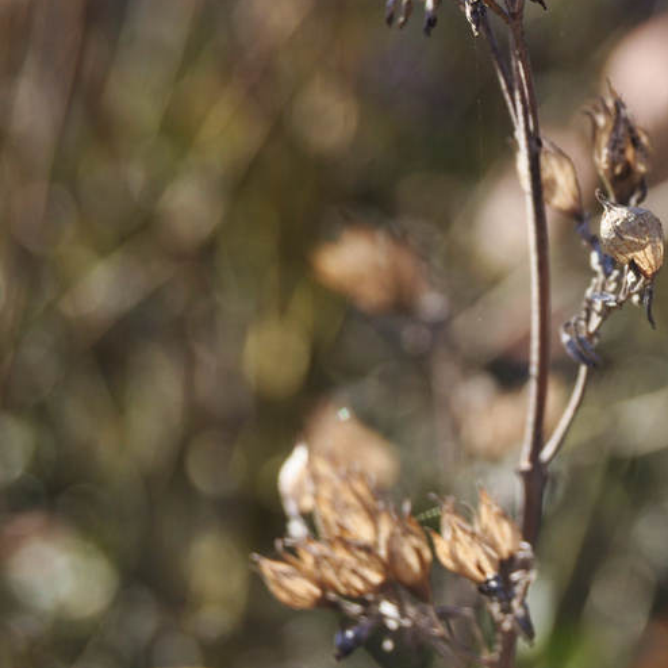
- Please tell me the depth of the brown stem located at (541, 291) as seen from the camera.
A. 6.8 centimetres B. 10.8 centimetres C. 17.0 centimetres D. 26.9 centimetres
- B
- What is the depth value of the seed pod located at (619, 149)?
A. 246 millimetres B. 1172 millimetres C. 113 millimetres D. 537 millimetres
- C
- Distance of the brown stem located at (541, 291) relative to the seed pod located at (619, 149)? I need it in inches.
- 0.5 inches
